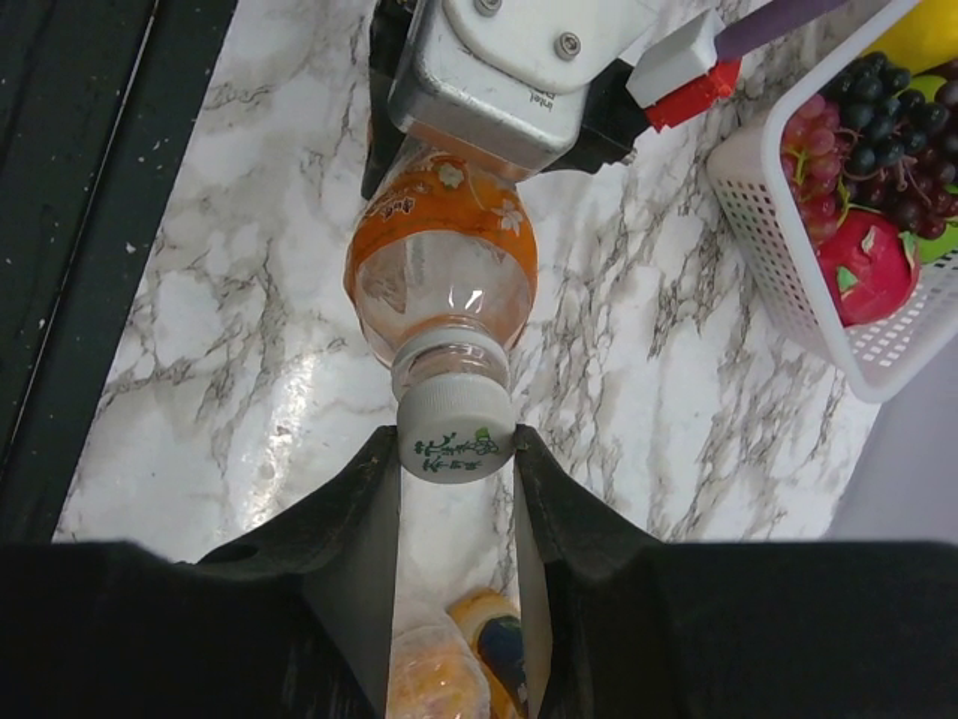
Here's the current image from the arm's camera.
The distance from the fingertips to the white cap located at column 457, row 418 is 1.7 centimetres.
